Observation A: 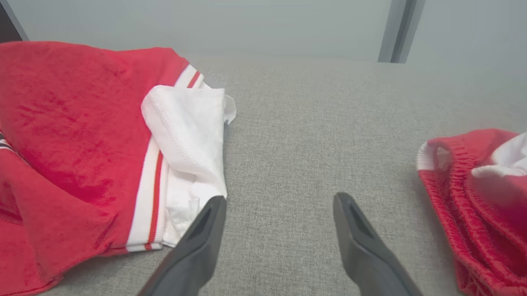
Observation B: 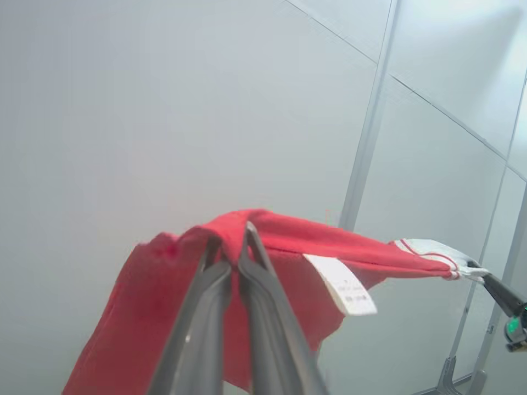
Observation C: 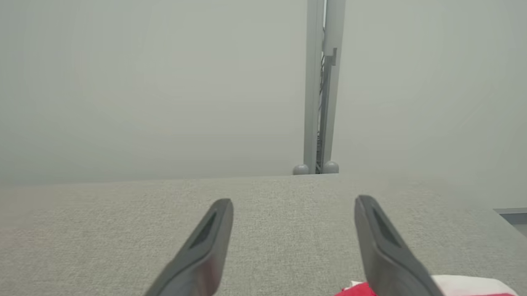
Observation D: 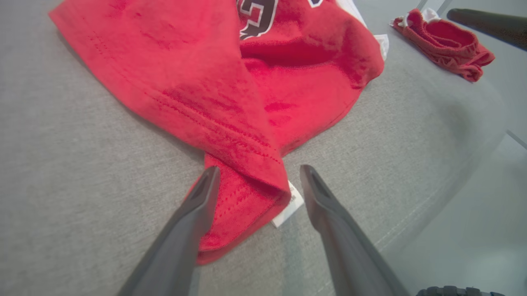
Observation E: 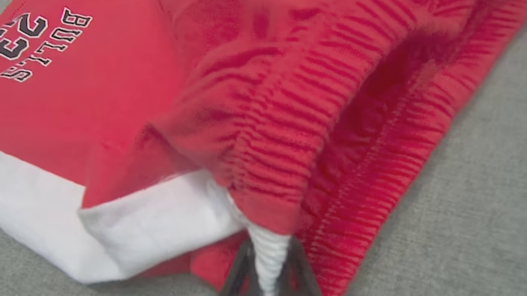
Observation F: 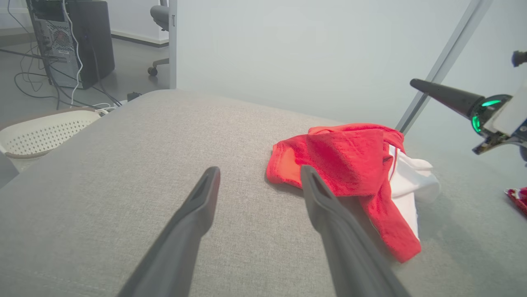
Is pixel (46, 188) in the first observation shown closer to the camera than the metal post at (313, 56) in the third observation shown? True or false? True.
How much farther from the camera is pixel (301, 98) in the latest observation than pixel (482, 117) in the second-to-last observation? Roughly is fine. 71 cm.
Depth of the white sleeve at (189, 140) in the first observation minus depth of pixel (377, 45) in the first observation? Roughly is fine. About -46 cm.
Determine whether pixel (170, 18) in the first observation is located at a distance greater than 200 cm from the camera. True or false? False.
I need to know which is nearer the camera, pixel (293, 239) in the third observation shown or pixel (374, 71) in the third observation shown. Pixel (293, 239) in the third observation shown.
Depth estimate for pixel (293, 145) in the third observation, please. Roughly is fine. About 72 cm.
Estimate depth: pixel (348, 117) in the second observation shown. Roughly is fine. About 79 cm.
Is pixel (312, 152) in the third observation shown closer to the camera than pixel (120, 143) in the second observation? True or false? False.
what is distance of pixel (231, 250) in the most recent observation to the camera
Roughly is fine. About 21 cm.
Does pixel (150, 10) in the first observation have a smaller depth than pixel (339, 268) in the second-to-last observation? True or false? False.
